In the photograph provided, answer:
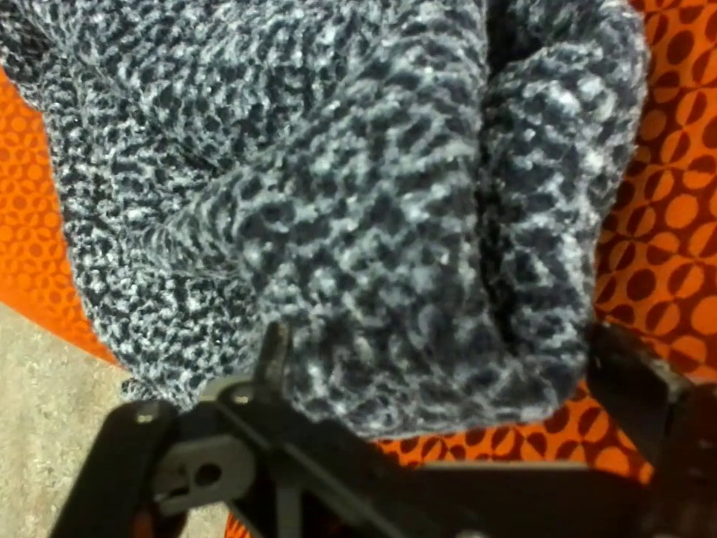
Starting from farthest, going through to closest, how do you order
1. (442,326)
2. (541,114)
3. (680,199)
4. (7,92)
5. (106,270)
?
(7,92), (106,270), (680,199), (541,114), (442,326)

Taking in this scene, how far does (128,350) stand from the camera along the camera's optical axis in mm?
313

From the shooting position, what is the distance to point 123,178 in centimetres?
28.0

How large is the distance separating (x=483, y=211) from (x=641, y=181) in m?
0.093

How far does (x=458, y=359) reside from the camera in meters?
0.140

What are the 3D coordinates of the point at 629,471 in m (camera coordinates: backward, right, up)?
(-0.191, 0.092, -0.069)

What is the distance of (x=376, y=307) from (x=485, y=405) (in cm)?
4.0

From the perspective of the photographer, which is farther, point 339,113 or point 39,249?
point 39,249

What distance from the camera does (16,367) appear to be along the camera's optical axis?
1.034 meters

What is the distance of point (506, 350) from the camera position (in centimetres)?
14.6

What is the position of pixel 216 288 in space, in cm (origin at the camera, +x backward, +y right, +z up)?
(-29.8, -7.8, -1.1)

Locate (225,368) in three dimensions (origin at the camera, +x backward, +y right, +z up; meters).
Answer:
(-0.277, -0.068, -0.051)

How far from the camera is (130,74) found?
264 mm

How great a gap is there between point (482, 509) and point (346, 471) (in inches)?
0.86

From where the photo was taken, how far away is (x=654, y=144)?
0.726 feet

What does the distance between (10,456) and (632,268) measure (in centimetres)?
122.7

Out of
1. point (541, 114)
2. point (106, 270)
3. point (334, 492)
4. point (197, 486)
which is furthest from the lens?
point (106, 270)

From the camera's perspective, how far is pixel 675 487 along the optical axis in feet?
0.270

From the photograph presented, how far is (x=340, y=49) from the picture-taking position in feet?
0.699

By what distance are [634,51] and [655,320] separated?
93 mm

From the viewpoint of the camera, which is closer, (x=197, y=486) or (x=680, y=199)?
(x=197, y=486)

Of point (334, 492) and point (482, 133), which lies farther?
point (482, 133)

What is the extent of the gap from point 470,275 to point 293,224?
0.051 metres
